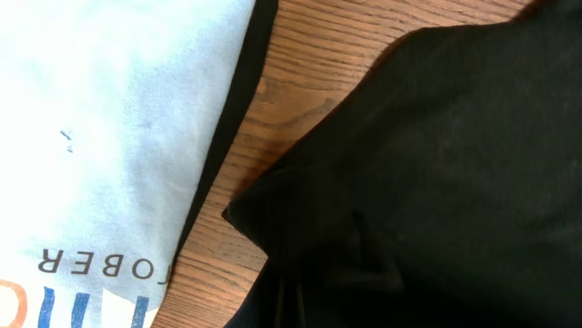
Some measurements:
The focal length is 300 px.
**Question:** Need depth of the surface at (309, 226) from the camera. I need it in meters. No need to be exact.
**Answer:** 0.20m

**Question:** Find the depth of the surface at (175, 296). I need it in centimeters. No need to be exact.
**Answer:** 21cm

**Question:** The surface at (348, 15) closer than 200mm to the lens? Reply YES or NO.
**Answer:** YES

